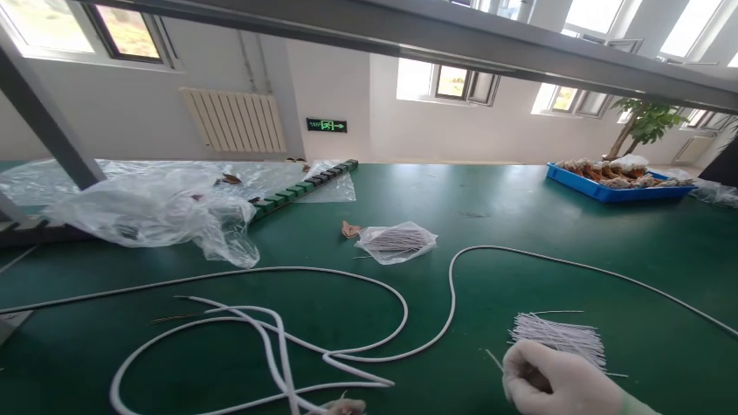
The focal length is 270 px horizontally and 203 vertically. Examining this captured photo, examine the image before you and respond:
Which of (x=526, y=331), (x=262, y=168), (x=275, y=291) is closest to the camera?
(x=526, y=331)

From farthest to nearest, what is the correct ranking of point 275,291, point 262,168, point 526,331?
1. point 262,168
2. point 275,291
3. point 526,331

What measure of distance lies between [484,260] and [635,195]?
2.745 feet

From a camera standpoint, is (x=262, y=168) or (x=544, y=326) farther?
(x=262, y=168)

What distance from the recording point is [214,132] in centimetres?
294.6

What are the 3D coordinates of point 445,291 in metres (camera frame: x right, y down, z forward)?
(0.128, 0.192, 0.447)

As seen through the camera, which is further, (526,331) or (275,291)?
(275,291)

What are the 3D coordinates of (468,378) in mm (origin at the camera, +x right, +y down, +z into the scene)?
(123, 293, 315)

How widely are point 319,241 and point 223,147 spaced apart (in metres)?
2.80

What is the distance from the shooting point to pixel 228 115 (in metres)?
2.85

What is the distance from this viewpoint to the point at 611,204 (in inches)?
33.30

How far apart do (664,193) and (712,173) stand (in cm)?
71.1

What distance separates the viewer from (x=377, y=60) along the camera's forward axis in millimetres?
2433

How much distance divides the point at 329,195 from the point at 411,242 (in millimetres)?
377

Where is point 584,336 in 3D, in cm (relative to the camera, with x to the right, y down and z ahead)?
(30.8, 25.4, 31.9)

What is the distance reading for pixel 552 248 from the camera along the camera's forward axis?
0.56m

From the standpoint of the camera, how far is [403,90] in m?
2.77

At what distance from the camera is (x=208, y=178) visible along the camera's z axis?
687 mm

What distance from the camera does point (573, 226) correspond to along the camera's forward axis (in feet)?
2.23

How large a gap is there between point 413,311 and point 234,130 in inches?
116.66

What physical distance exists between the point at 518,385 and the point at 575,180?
1060 millimetres

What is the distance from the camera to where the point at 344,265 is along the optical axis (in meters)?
0.54
